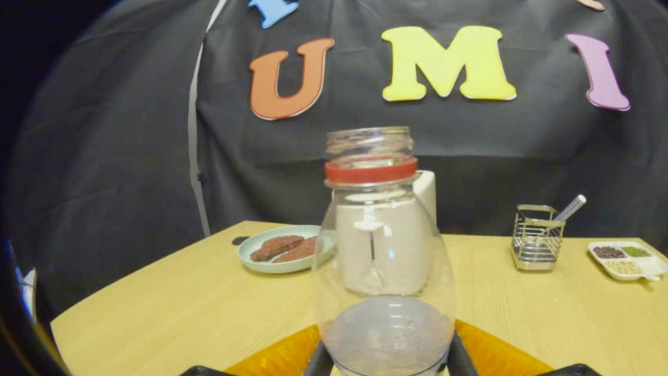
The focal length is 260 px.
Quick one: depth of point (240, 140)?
35.5 in
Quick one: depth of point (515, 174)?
19.8 in
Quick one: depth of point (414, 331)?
3.2 in
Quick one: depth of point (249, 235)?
26.6 in
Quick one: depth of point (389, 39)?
25.2 in
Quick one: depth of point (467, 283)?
12.1 in
